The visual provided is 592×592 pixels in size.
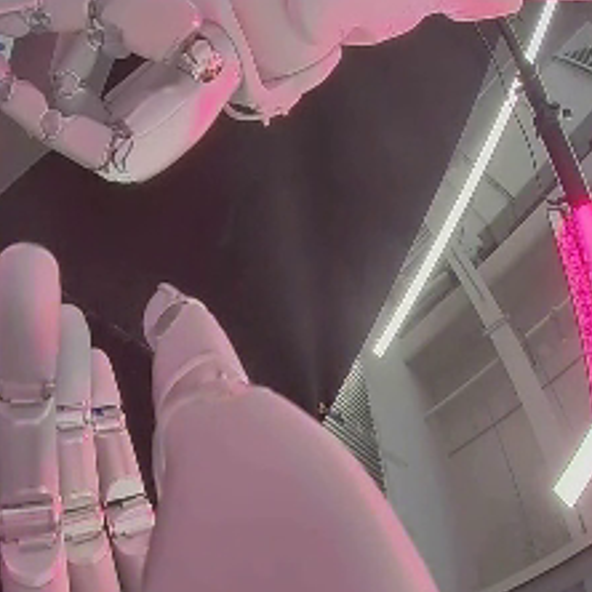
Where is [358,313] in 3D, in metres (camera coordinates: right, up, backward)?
(0.211, -0.042, -1.239)

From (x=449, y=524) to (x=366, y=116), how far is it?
2.183m

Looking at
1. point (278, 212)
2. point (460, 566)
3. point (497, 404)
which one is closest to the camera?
point (278, 212)

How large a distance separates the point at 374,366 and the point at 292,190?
179.8 centimetres

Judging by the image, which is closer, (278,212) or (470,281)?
(278,212)

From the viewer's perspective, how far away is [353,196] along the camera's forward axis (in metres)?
1.091

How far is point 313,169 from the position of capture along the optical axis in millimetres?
1024

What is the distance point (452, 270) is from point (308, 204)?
2488mm

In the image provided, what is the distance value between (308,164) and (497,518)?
2.315 m

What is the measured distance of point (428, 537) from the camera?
6.261 ft

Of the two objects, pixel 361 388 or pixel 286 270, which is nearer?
pixel 286 270

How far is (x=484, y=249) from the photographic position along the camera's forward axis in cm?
318.9

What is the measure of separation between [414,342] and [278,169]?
270.9 centimetres

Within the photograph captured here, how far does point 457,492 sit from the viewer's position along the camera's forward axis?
97.92 inches

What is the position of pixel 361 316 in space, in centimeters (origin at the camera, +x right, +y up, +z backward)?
(22.1, -4.9, -124.5)

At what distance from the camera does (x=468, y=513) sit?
2335mm

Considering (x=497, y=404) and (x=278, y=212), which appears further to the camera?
(x=497, y=404)

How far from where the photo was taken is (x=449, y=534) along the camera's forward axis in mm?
2152

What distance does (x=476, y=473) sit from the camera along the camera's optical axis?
2.479 meters

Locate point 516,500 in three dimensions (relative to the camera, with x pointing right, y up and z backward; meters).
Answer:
(1.601, -0.983, -2.160)

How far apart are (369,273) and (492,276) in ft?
7.485

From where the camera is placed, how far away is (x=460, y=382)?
2936 millimetres

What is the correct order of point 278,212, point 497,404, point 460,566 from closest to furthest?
point 278,212 < point 460,566 < point 497,404
